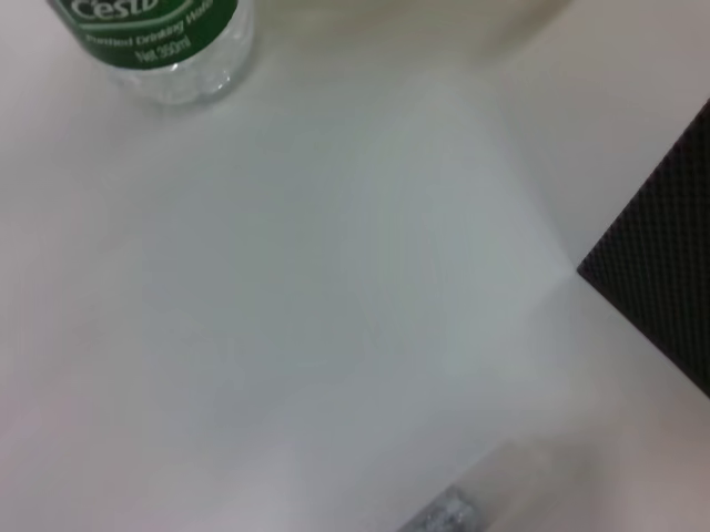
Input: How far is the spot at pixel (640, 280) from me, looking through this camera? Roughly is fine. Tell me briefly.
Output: The depth of the spot at pixel (640, 280) is 18 cm.
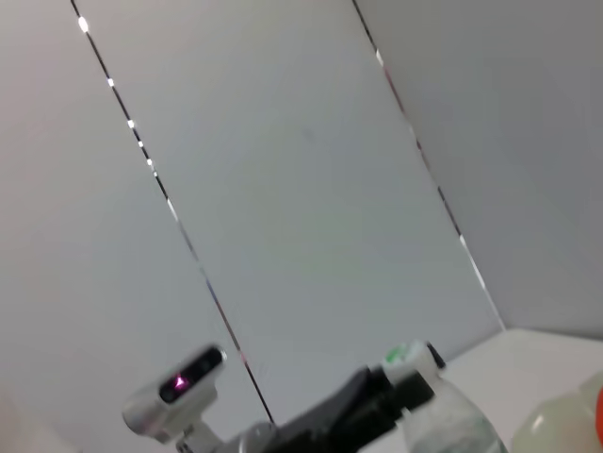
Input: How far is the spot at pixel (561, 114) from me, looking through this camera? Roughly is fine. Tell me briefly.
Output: The depth of the spot at pixel (561, 114) is 65 cm.
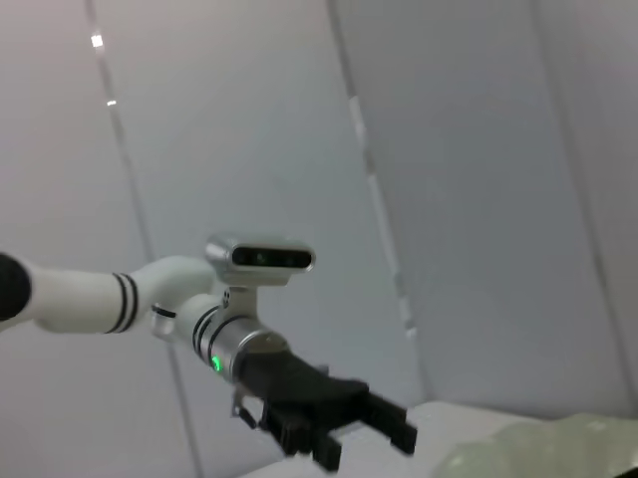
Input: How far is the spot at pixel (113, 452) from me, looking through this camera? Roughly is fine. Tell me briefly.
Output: The depth of the spot at pixel (113, 452) is 84 cm.
